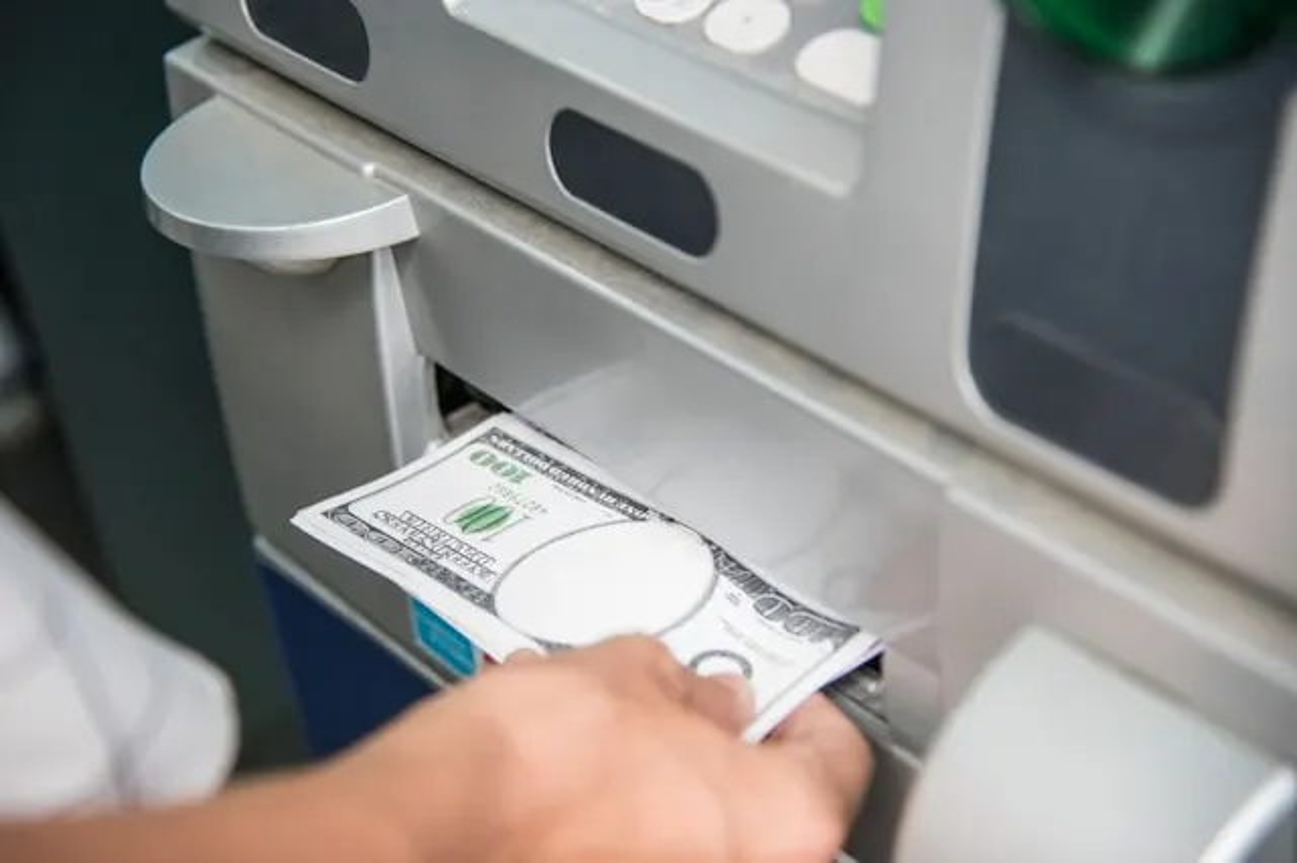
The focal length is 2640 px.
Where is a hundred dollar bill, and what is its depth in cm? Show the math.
Pixel: (578, 566)
Edges: (307, 509), (866, 659)
Span in pixels = sqrt((866 - 307)^2 + (659 - 509)^2) = 579 px
True span: about 16.4 cm
Depth = focal length * true span / span in pixels = 2640 * 16.4 / 579 = 74.8 cm
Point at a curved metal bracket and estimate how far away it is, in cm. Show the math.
Pixel: (264, 195)
Edges: (144, 161), (416, 236)
Span in pixels = sqrt((416 - 144)^2 + (236 - 161)^2) = 282 px
True span: about 8.3 cm
Depth = focal length * true span / span in pixels = 2640 * 8.3 / 282 = 77.7 cm
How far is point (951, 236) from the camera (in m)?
0.605
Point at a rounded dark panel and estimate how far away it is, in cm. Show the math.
Pixel: (633, 183)
Edges: (550, 130), (716, 236)
Span in pixels = sqrt((716 - 550)^2 + (236 - 130)^2) = 197 px
True span: about 5.1 cm
Depth = focal length * true span / span in pixels = 2640 * 5.1 / 197 = 68.3 cm
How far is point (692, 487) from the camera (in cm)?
72.9
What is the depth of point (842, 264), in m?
0.634
